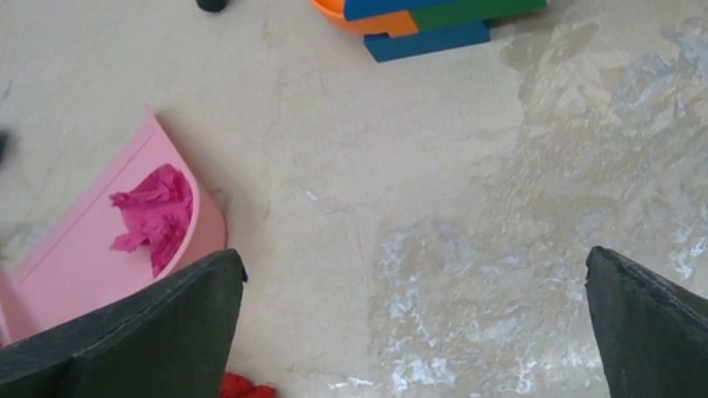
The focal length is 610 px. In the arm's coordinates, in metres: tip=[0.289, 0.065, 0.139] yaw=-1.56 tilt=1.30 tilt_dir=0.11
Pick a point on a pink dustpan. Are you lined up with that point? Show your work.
Pink dustpan: pixel (74, 278)
Spot straight below the gripper: (517, 377)
Error right in the picture ≈ -0.255 m
Error up in the picture ≈ 0.071 m
Picture right, in the arm's axes = (cos(yaw), sin(yaw)) = (cos(-1.56), sin(-1.56)) = (0.011, -1.000)
Picture up, in the arm's axes = (-sin(yaw), cos(yaw)) = (1.000, 0.011)
Move = error right × picture right + error up × picture up = -0.255 × (0.011, -1.000) + 0.071 × (1.000, 0.011) = (0.068, 0.256) m
Goal = tip + move = (0.289, 0.065) + (0.068, 0.256) = (0.357, 0.321) m
Distance to move = √(0.068² + 0.256²) = 0.265 m
Lined up (within 0.02 m)? 0.265 ≥ 0.02, so no
